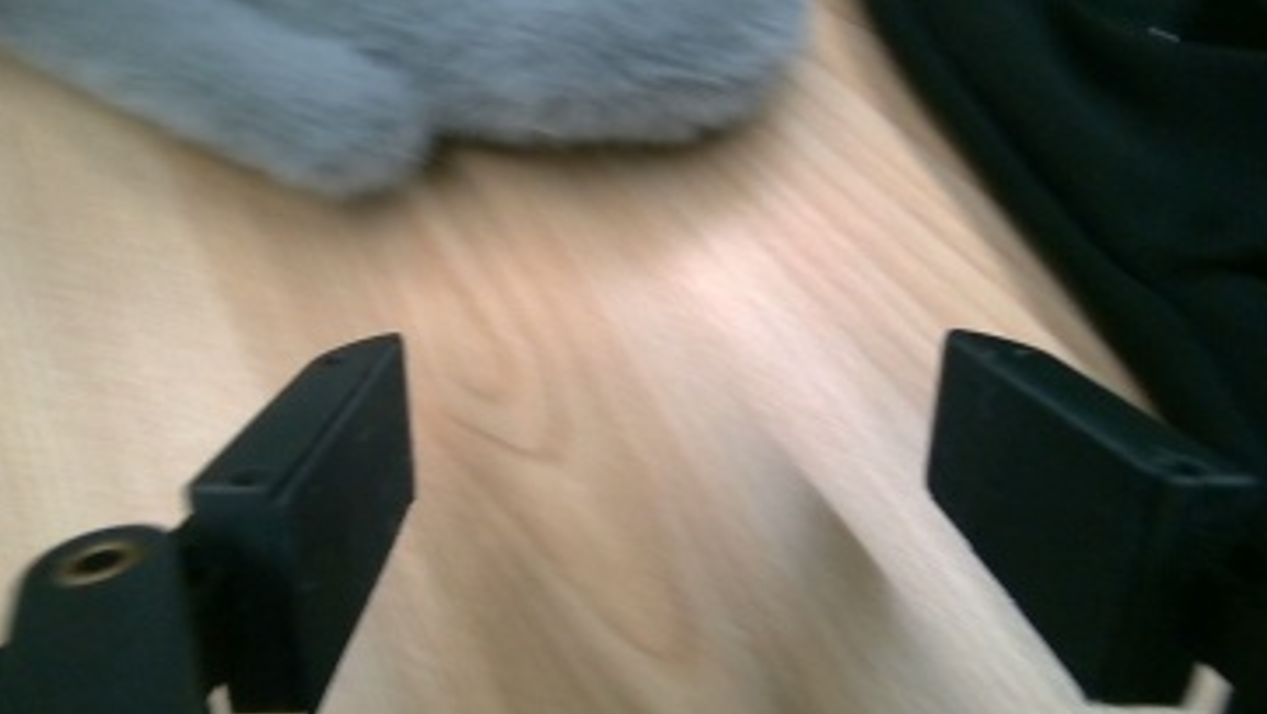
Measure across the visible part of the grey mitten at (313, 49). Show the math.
True size ≈ 16.9 cm
Edge pixels: (5, 49), (796, 49)
Size in the image = 796 - 5 = 791 px
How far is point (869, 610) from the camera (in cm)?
11.2
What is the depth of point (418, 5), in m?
0.143
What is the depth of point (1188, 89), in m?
0.141
